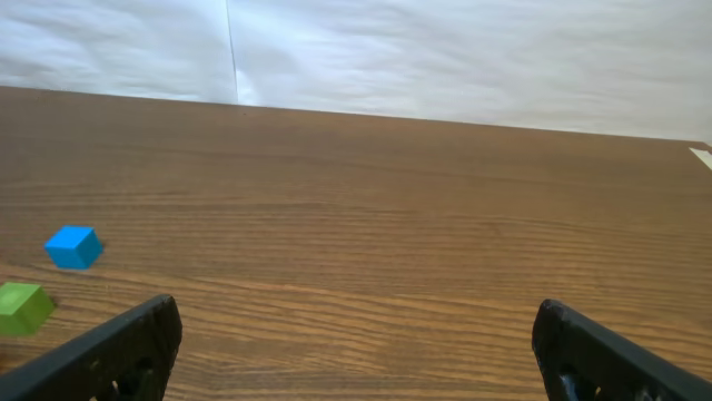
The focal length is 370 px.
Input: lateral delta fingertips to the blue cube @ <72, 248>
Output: left by 0.241 m
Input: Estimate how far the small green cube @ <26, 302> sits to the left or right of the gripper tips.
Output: left by 0.239 m
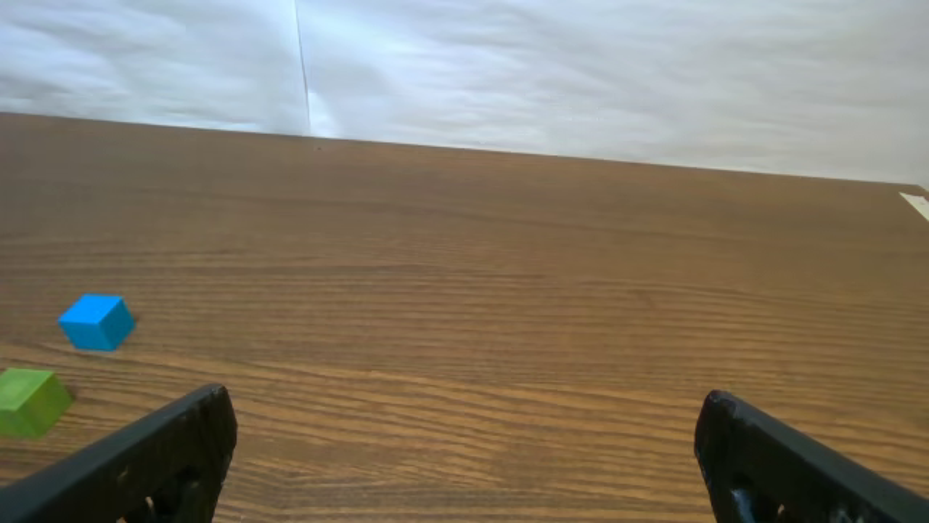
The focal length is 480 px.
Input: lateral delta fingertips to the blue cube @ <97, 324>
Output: left by 0.240 m
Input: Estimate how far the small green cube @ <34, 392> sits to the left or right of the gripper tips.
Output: left by 0.239 m
